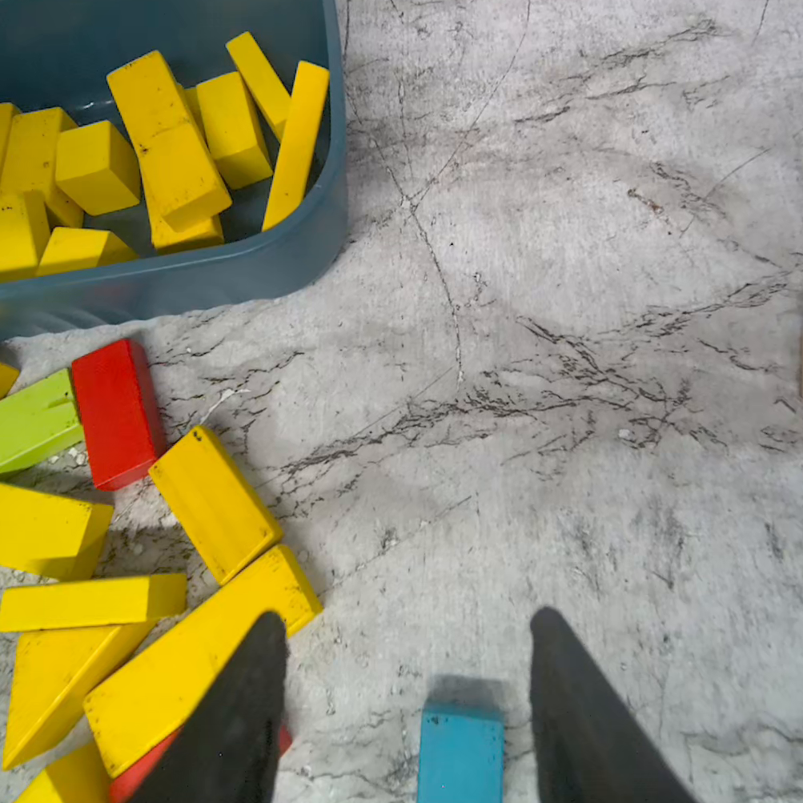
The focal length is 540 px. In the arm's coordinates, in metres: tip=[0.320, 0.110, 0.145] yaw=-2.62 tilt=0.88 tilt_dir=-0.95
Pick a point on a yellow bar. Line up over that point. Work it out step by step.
Yellow bar: pixel (296, 151)
Spot straight below the gripper: (446, 615)
Gap right in the image ≈ -0.062 m
Gap up in the image ≈ 0.179 m
Image right, in the arm's axes = (cos(yaw), sin(yaw)) = (cos(-2.62), sin(-2.62)) = (-0.867, -0.498)
Image up, in the arm's axes = (-sin(yaw), cos(yaw)) = (0.498, -0.867)
Move = gap right · image right + gap up · image up = -0.062 · (-0.867, -0.498) + 0.179 · (0.498, -0.867) = (0.143, -0.124) m
Goal = tip + move = (0.320, 0.110) + (0.143, -0.124) = (0.463, -0.014) m
Length of the move = √(0.143² + (-0.124)²) = 0.189 m
Lined up before moving (within 0.02 m)? 0.189 ≥ 0.02, so no
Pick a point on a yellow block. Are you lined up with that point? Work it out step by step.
Yellow block: pixel (147, 699)
Spot straight below the gripper: (446, 615)
Gap right in the image ≈ -0.115 m
Gap up in the image ≈ -0.029 m
Image right, in the arm's axes = (cos(yaw), sin(yaw)) = (cos(-2.62), sin(-2.62)) = (-0.867, -0.498)
Image up, in the arm's axes = (-sin(yaw), cos(yaw)) = (0.498, -0.867)
Move = gap right · image right + gap up · image up = -0.115 · (-0.867, -0.498) + (-0.029) · (0.498, -0.867) = (0.085, 0.082) m
Goal = tip + move = (0.320, 0.110) + (0.085, 0.082) = (0.405, 0.192) m
Length of the move = √(0.085² + 0.082²) = 0.118 m
Lined up (within 0.02 m)? 0.118 ≥ 0.02, so no
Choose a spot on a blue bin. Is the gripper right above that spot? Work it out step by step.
Blue bin: pixel (30, 48)
Spot straight below the gripper: (446, 615)
Gap right in the image ≈ -0.223 m
Gap up in the image ≈ 0.262 m
Image right, in the arm's axes = (cos(yaw), sin(yaw)) = (cos(-2.62), sin(-2.62)) = (-0.867, -0.498)
Image up, in the arm's axes = (-sin(yaw), cos(yaw)) = (0.498, -0.867)
Move = gap right · image right + gap up · image up = -0.223 · (-0.867, -0.498) + 0.262 · (0.498, -0.867) = (0.324, -0.116) m
Goal = tip + move = (0.320, 0.110) + (0.324, -0.116) = (0.644, -0.006) m
Length of the move = √(0.324² + (-0.116)²) = 0.344 m
Lined up (within 0.02 m)? 0.344 ≥ 0.02, so no
